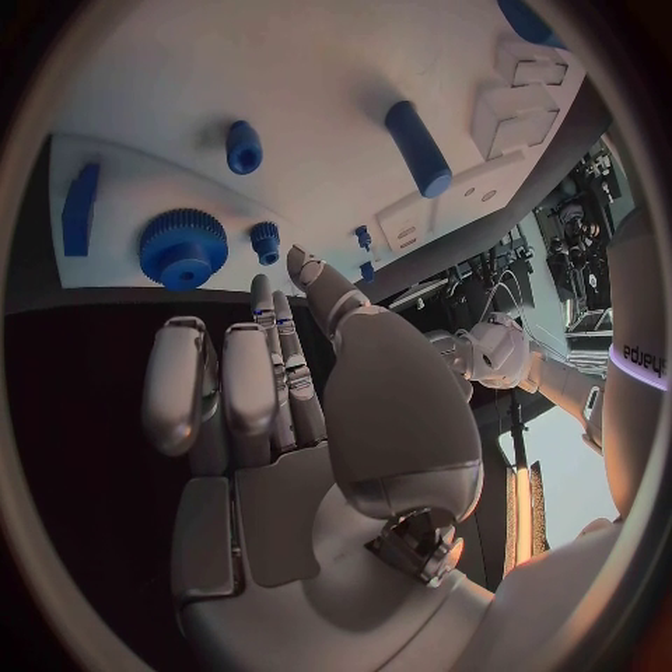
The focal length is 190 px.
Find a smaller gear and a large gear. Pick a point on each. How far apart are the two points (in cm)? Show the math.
Smaller gear: at (265, 238), depth ≈ 12.6 cm
Large gear: at (182, 251), depth ≈ 8.8 cm
Difference in the image plane ≈ 4.4 cm
Depth difference = 12.6 − 8.8 = 3.8 cm
Distance = √(difference in the image plane² + depth difference²) = √(4.4² + 3.8²) = 5.8 cm
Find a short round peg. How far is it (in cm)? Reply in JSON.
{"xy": [245, 144], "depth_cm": 4.9}
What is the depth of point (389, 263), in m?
0.336
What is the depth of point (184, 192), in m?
0.071
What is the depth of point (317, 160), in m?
0.091
